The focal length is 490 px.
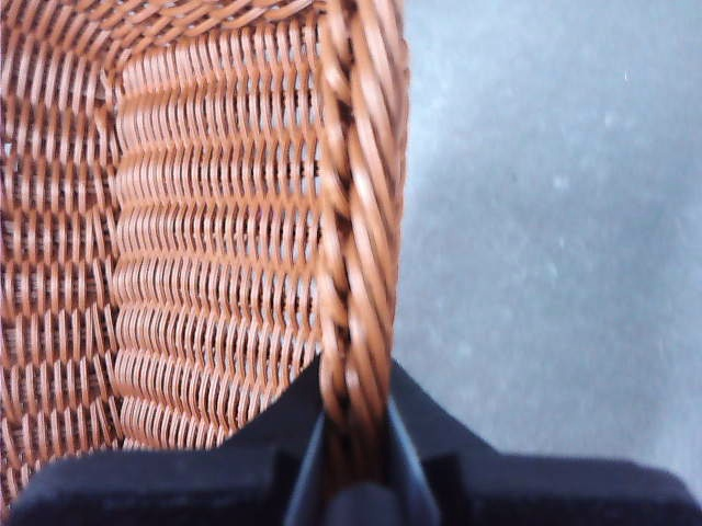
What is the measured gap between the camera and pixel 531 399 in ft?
1.249

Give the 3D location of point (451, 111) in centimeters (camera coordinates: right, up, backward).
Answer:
(9.4, 15.5, -50.9)

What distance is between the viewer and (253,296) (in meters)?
0.182

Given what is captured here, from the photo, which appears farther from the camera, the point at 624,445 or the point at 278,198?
the point at 624,445

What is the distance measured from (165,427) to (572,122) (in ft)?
1.441

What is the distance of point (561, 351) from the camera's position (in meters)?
0.390

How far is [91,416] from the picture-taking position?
0.226m

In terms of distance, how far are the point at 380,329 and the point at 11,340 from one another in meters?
0.188

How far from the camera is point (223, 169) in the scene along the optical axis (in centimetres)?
19.1

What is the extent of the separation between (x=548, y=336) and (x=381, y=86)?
13.83 inches

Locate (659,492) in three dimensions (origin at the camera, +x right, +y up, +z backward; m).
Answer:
(0.033, -0.025, -0.054)

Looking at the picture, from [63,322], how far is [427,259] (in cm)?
29.7

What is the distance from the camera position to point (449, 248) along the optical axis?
1.459ft

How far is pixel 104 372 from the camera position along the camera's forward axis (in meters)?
0.227

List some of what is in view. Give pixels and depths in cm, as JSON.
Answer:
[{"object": "wicker basket", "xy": [218, 241], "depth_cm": 19.2}]

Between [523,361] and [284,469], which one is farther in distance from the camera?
[523,361]

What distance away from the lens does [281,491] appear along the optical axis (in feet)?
0.238

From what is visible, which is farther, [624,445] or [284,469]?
[624,445]
